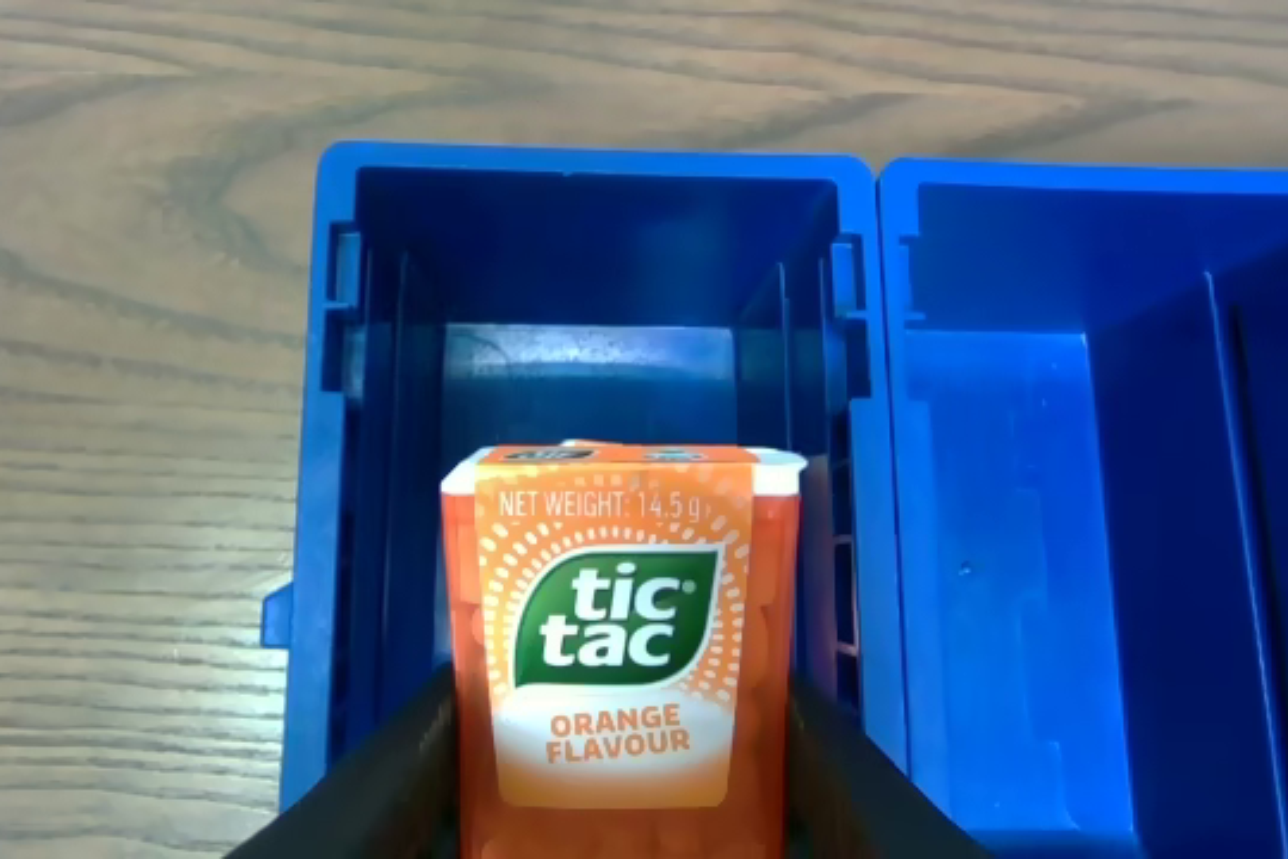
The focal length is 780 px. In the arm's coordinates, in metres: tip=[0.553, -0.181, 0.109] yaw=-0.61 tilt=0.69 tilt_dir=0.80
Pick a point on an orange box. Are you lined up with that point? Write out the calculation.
Orange box: at (628, 626)
Spot straight below the gripper: (608, 717)
Gap right in the picture ≈ 0.000 m
Gap up in the picture ≈ 0.012 m
Picture right, in the arm's axes = (cos(yaw), sin(yaw)) = (cos(-0.61), sin(-0.61)) = (0.820, -0.573)
Picture up, in the arm's axes = (-sin(yaw), cos(yaw)) = (0.573, 0.820)
Move = gap right × picture right + gap up × picture up = 0.000 × (0.820, -0.573) + 0.012 × (0.573, 0.820) = (0.007, 0.010) m
Goal = tip + move = (0.553, -0.181) + (0.007, 0.010) = (0.560, -0.171) m
Distance to move = √(0.007² + 0.010²) = 0.012 m
Lined up (within 0.02 m)? 0.012 < 0.02, so yes
